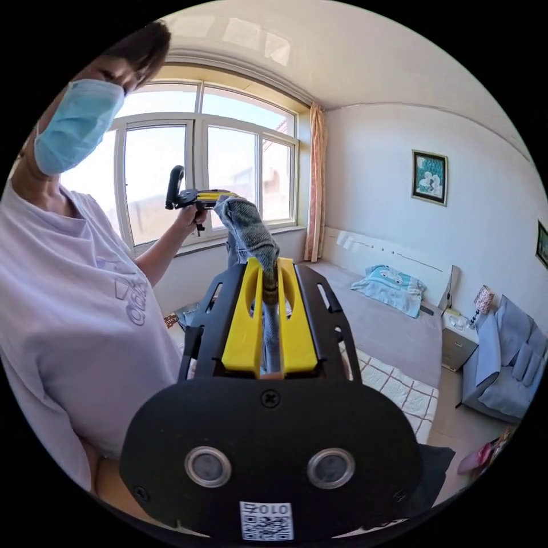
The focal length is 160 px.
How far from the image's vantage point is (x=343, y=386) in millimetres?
46

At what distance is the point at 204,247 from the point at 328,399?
1.433 m

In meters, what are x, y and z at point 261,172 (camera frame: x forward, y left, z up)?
(1.596, 0.146, 1.219)

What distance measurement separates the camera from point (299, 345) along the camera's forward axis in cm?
6.7

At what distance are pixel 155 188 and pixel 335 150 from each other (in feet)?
7.443

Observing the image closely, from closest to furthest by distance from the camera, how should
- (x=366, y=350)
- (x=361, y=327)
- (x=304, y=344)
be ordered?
(x=304, y=344) → (x=366, y=350) → (x=361, y=327)

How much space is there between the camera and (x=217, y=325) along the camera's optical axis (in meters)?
0.073

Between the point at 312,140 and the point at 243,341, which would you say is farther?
the point at 312,140

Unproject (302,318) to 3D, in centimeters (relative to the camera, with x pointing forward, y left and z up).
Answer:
(7.8, -1.5, -2.0)

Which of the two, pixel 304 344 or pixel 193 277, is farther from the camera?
pixel 193 277

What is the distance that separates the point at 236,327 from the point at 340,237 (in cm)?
237.5

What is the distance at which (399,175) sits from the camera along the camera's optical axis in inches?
51.24

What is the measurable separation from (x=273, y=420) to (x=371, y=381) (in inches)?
41.82

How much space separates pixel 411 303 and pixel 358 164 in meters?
1.817

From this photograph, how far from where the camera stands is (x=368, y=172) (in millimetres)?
1564

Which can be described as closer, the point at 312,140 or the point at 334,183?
the point at 312,140

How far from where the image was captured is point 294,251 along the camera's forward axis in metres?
2.150

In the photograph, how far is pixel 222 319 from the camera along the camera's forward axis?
7.6 centimetres

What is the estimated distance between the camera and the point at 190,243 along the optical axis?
136.5 cm

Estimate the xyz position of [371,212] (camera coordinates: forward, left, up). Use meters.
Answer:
(1.734, -1.272, 0.864)

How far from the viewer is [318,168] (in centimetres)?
172.1

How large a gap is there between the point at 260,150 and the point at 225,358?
6.756ft

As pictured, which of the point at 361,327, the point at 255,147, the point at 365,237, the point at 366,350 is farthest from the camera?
the point at 365,237
